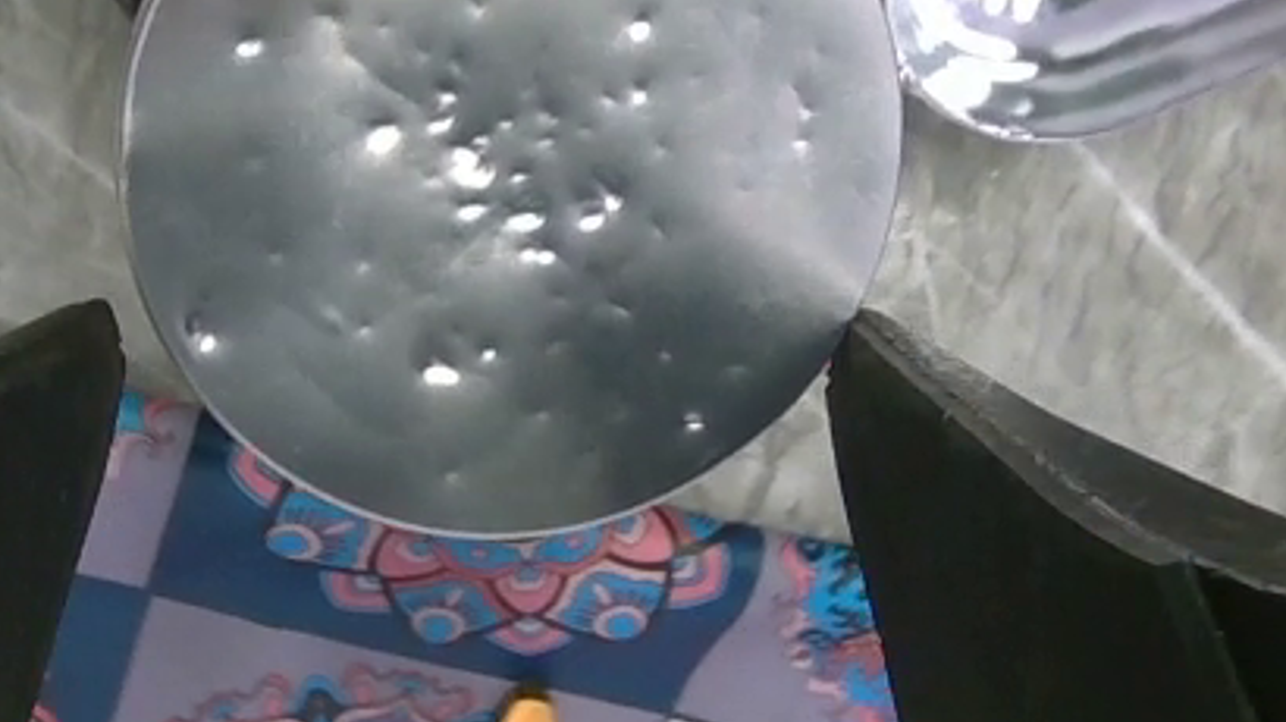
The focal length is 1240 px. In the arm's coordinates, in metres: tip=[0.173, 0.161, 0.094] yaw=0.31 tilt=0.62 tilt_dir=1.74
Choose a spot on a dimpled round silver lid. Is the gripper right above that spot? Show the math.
Dimpled round silver lid: at (515, 130)
Going straight down, the gripper lands at: (463, 338)
Offset right in the picture ≈ 0.005 m
Offset up in the picture ≈ 0.029 m
Picture right, in the arm's axes = (cos(yaw), sin(yaw)) = (cos(0.31), sin(0.31)) = (0.952, 0.305)
Picture up, in the arm's axes = (-sin(yaw), cos(yaw)) = (-0.305, 0.952)
Move = offset right × picture right + offset up × picture up = 0.005 × (0.952, 0.305) + 0.029 × (-0.305, 0.952) = (-0.004, 0.029) m
Goal = tip + move = (0.173, 0.161) + (-0.004, 0.029) = (0.169, 0.190) m
Distance to move = √((-0.004)² + 0.029²) = 0.029 m
Lined up (within 0.02 m)? 0.029 ≥ 0.02, so no
